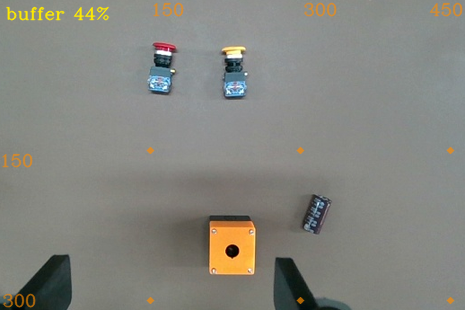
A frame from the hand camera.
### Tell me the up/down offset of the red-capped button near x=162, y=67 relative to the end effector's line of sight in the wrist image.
Around 5.0 in up, I think.

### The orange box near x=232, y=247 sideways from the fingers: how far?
Looks like 2.8 in to the right.

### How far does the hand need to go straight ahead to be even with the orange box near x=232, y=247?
Something like 15.2 in.

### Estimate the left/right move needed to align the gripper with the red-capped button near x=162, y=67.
Best guess: 1.7 in to the left.

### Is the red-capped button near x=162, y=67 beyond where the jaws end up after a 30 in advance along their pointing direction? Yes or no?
no

